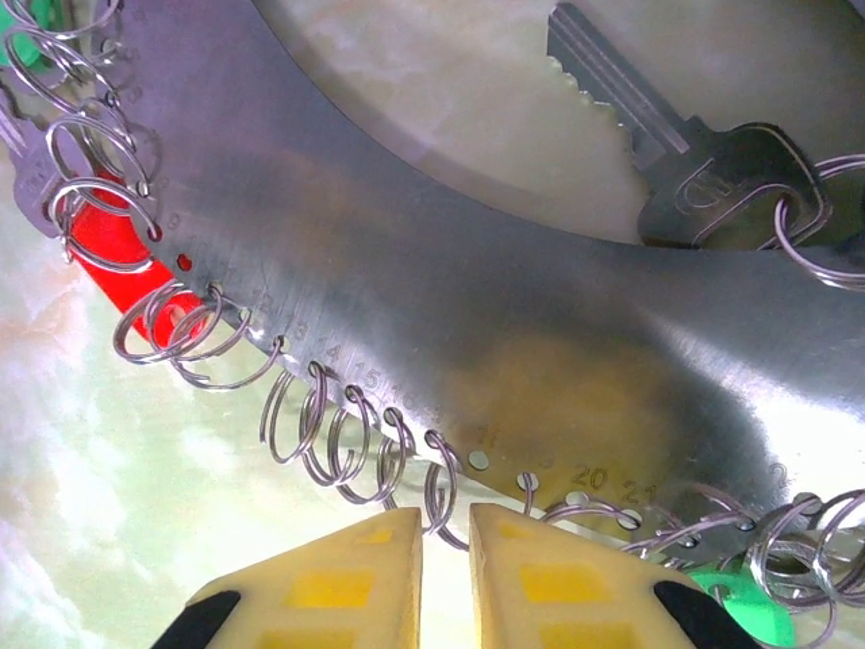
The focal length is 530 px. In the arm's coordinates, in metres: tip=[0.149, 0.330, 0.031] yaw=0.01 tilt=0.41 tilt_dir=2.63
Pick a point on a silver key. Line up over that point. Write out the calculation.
Silver key: at (676, 148)
Going straight down, the gripper lands at: (475, 482)
Error right in the image ≈ 0.034 m
Error up in the image ≈ 0.064 m
Image right, in the arm's axes = (cos(yaw), sin(yaw)) = (cos(0.01), sin(0.01)) = (1.000, 0.010)
Image up, in the arm's axes = (-sin(yaw), cos(yaw)) = (-0.010, 1.000)
Move = error right · image right + error up · image up = 0.034 · (1.000, 0.010) + 0.064 · (-0.010, 1.000) = (0.033, 0.064) m
New position = tip + move = (0.149, 0.330) + (0.033, 0.064) = (0.182, 0.394) m
Length of the move = √(0.033² + 0.064²) = 0.072 m
Lined up before moving (within 0.02 m)? 0.072 ≥ 0.02, so no
